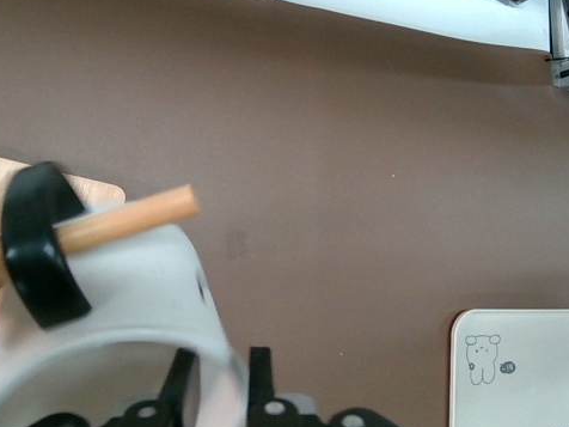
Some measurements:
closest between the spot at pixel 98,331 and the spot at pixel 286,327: The spot at pixel 98,331
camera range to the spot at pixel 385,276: 56.6 cm
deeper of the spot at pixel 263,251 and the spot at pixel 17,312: The spot at pixel 263,251
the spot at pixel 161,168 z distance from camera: 46.1 cm
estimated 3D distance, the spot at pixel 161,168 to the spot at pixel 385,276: 29.2 cm
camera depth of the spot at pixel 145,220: 13.3 cm
